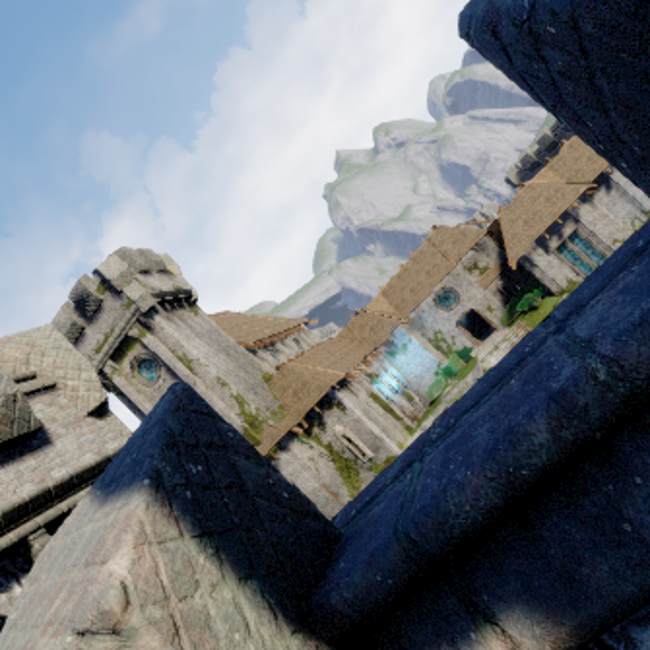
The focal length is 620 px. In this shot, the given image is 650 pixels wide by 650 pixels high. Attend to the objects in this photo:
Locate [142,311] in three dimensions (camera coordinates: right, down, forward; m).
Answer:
(-10.59, -0.60, 35.16)

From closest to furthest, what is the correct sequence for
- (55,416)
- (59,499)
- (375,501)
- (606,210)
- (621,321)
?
(621,321), (375,501), (59,499), (55,416), (606,210)

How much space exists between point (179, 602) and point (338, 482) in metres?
34.3

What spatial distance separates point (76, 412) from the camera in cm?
1047

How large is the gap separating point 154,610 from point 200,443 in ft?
2.88

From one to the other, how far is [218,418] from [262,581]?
846 millimetres

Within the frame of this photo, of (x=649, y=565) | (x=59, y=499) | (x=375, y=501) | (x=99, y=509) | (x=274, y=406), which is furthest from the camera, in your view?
(x=274, y=406)

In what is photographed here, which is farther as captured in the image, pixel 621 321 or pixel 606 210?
pixel 606 210

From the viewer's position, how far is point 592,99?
179 centimetres

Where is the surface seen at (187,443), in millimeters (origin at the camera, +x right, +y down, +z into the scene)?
(-530, 459, 2280)

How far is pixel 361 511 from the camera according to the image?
2.69m

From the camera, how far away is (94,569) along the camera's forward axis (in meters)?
1.75

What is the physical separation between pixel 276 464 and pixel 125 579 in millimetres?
33806

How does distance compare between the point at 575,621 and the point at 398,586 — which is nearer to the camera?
the point at 575,621

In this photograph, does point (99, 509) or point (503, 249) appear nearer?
point (99, 509)

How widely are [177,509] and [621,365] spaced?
52.8 inches

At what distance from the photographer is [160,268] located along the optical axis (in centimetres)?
3948

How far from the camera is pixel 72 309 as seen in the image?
36.3m

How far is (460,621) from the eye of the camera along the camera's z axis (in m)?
1.78

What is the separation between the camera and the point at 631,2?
1.21 m

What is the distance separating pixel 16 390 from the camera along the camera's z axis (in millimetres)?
9059

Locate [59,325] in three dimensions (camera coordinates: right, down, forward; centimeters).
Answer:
(-1601, 13, 3602)

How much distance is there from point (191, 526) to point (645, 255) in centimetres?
176
